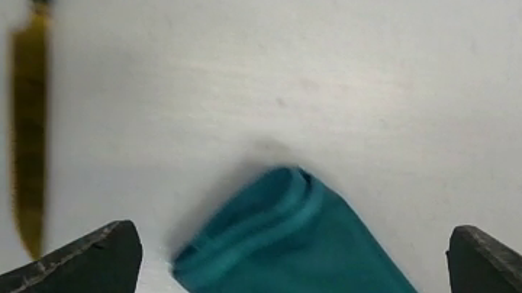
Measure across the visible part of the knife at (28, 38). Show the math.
Actual size ≈ 1.4 cm
Opposite edges: (12, 38), (46, 39)
Size in the image = √((46 − 12)² + (39 − 38)²) = 34 px
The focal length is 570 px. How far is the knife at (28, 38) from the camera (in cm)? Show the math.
Depth = focal length × actual size ÷ size in the image = 570 × 1.4 ÷ 34 = 23.5 cm
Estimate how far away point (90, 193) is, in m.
0.26
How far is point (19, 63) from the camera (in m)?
0.24
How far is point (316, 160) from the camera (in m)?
0.29
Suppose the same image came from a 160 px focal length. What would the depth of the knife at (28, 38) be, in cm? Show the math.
Depth = focal length × actual size ÷ size in the image = 160 × 1.4 ÷ 34 = 6.6 cm
